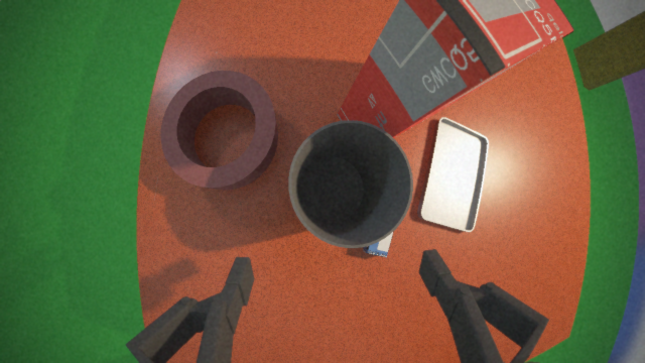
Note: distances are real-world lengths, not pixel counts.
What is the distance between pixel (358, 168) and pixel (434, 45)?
177 mm
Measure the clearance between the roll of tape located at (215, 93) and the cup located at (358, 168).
29 mm
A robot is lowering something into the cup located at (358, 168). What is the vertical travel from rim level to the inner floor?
101 mm
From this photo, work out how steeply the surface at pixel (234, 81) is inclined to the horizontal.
0 deg
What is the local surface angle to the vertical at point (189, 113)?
0 deg
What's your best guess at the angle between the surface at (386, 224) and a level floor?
86 deg
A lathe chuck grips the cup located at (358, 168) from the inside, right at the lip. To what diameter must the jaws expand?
82 mm
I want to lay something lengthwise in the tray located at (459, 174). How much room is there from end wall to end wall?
122 mm
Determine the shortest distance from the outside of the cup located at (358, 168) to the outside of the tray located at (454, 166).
65 mm
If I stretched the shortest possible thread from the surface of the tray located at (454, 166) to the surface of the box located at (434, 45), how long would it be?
8 mm
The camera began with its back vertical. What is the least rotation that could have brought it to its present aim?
82 deg
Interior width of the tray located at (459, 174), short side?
78 mm
